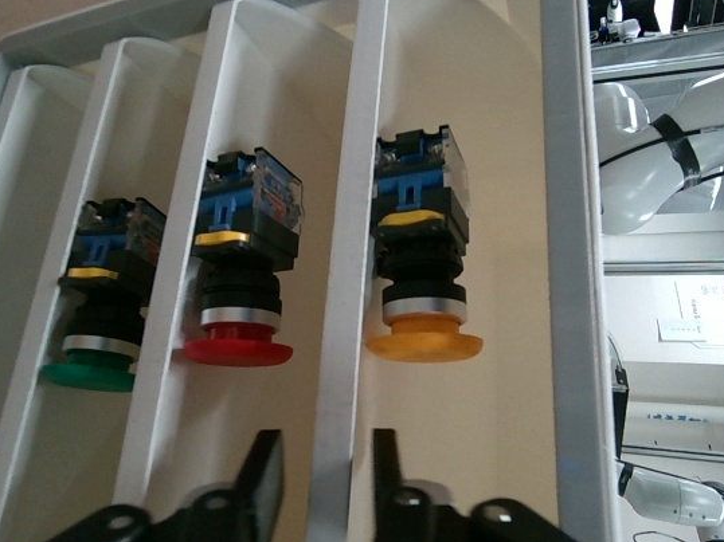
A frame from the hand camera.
Between pixel x=513, y=263 and pixel x=341, y=262, which is nearer the lens?
=> pixel x=341, y=262
Between pixel x=500, y=20 and pixel x=531, y=271, which is nearer the lens?
=> pixel x=500, y=20
Between the button seen at x=422, y=287 and pixel x=568, y=59, which is nearer the lens?
=> pixel x=568, y=59
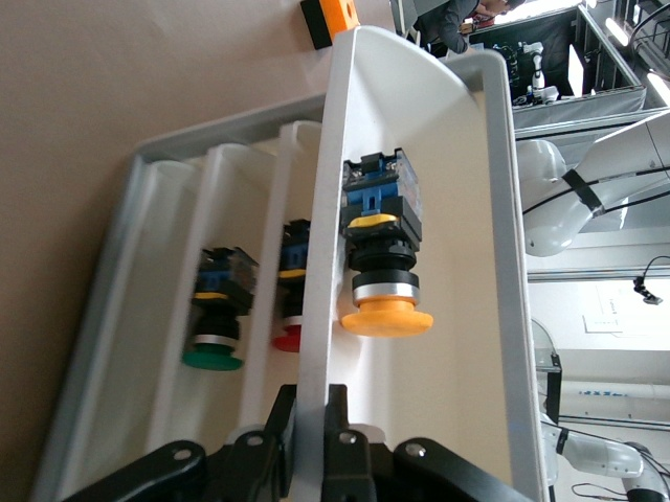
Between the orange cube seen at x=330, y=16 and the green-capped button seen at x=217, y=315, which is nearer the lens?
=> green-capped button
Between pixel x=408, y=290 and pixel x=241, y=268, which is nearer the lens?
=> pixel x=408, y=290
Between pixel x=208, y=389 and pixel x=338, y=436, which is nearer the lens?
=> pixel x=338, y=436
